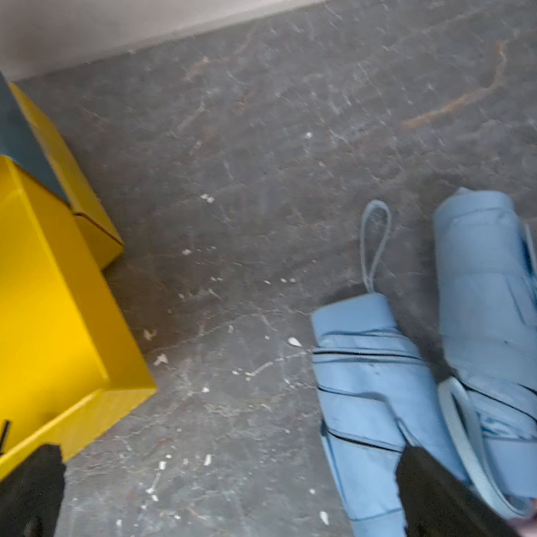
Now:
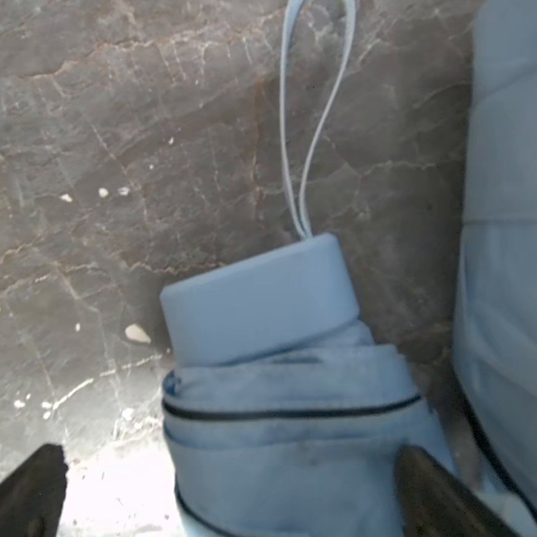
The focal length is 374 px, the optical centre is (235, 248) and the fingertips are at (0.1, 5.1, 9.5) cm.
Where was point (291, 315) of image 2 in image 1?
[366, 319]
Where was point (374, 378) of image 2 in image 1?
[401, 345]
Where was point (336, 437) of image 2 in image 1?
[386, 362]
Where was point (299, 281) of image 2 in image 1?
[369, 307]
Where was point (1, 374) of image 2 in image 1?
[228, 358]
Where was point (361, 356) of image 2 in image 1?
[395, 337]
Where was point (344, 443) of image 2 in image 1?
[389, 365]
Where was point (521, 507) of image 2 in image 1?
[459, 382]
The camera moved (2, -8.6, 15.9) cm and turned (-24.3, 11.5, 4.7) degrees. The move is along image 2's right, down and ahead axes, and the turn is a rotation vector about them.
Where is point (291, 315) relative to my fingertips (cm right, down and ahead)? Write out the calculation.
Same point in image 1: (366, 319)
Lens distortion: small
Corrected for the turn = (366, 319) rotated by (24.3, -11.5, -4.7) degrees = (285, 150)
Disparity in y = 150 - 315 = -165 px
Pixels from centre = 150 - 248 = -98 px
Depth = (focal length · move down - pixels from centre · move ahead) / disparity = (374 · (-8.6) - (-98) · 15.9) / (-165) = (-3216.4 - (-1558.2)) / (-165) = -1658.2 / (-165) = 10.0 cm
Right of the camera = (x - centre x) · depth / focal length = (291 - 235) · 10.0 / 374 = 1.5 cm
Down from the camera = (y - centre y) · depth / focal length = (315 - 248) · 10.0 / 374 = 1.8 cm
From the fingertips = (right, down, depth) - fingertips = (1.5, 1.8, 10.0) - (0.1, 5.1, 9.5) = (1.4, -3.3, 0.5) cm
If I closed now, would that point be between the fingertips? no
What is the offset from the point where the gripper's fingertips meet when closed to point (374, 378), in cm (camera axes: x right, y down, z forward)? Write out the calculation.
Same point in image 1: (401, 345)
Lens distortion: small
Corrected for the turn = (401, 345) rotated by (24.3, -11.5, -4.7) degrees = (316, 172)
Disparity in y = 172 - 378 = -206 px
Pixels from centre = 172 - 248 = -76 px
Depth = (focal length · move down - pixels from centre · move ahead) / disparity = (374 · (-8.6) - (-76) · 15.9) / (-206) = (-3216.4 - (-1208.4)) / (-206) = -2008 / (-206) = 9.7 cm
Right of the camera ≈ 3.6 cm
Down from the camera ≈ 3.2 cm
From the fingertips = (right, down, depth) - fingertips = (3.6, 3.2, 9.7) - (0.1, 5.1, 9.5) = (3.5, -1.9, 0.2) cm
If I closed now, would that point be between the fingertips? maybe
